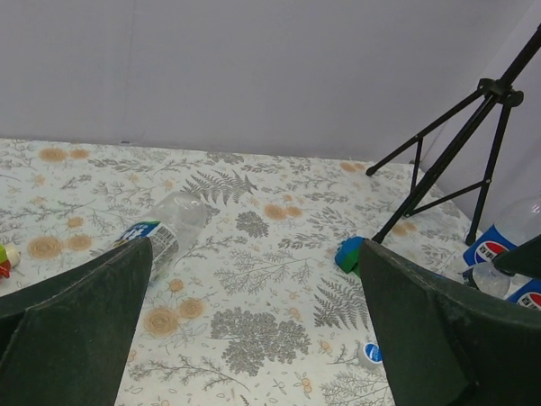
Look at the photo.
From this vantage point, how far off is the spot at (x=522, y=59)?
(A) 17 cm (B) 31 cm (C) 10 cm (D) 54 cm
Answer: D
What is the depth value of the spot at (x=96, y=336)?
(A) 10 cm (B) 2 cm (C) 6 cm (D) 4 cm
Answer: A
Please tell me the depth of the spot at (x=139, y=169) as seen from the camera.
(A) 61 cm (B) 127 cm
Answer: A
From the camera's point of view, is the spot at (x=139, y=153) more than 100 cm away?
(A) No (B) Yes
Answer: A
